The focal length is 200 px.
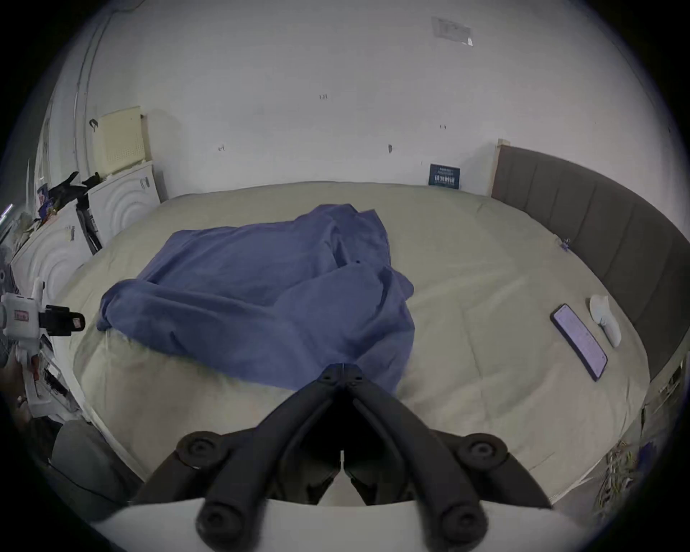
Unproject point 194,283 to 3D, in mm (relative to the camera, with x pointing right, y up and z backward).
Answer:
(-276, -12, -309)

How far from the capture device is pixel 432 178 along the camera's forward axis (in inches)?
37.59

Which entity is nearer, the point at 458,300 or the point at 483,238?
the point at 458,300

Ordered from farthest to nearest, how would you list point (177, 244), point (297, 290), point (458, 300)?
point (177, 244), point (458, 300), point (297, 290)

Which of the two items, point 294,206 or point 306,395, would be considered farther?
point 294,206

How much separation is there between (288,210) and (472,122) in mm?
1040

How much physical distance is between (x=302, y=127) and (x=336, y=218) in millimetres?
797

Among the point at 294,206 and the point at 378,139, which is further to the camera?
the point at 378,139

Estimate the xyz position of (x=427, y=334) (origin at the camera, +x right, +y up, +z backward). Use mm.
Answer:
(104, -73, -239)

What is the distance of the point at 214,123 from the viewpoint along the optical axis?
0.825m

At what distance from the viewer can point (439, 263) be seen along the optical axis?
1.165 ft

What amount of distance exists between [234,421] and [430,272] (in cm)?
35.3

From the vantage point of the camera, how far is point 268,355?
0.204 metres

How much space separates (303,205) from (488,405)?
2.220ft

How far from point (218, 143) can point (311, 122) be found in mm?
595

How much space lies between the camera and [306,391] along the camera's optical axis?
0.257 feet

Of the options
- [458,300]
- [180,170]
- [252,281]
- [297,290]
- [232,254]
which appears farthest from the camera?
[180,170]

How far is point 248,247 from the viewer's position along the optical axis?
0.394 meters

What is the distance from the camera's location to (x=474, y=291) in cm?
29.2

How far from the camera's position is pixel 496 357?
200 millimetres

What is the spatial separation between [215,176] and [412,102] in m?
1.217

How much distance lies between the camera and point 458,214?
1.871 ft

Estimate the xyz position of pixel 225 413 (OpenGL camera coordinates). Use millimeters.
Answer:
(-129, -147, -163)
